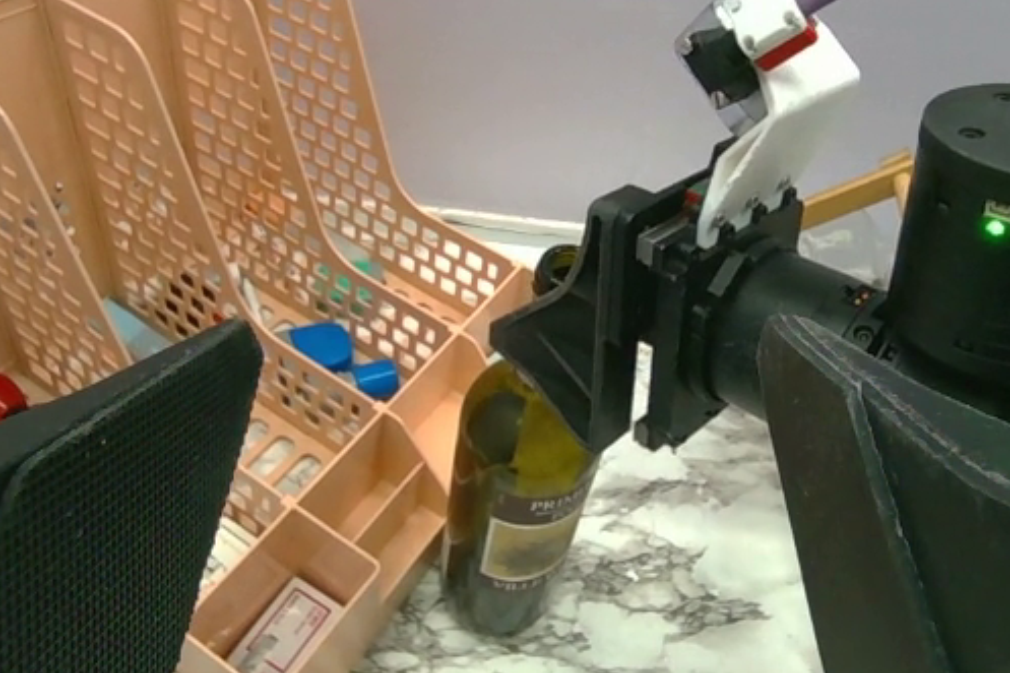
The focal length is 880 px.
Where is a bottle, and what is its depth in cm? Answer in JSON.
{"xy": [521, 458], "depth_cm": 41.5}
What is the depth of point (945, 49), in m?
0.71
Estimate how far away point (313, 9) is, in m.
0.62
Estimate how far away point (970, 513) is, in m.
0.08
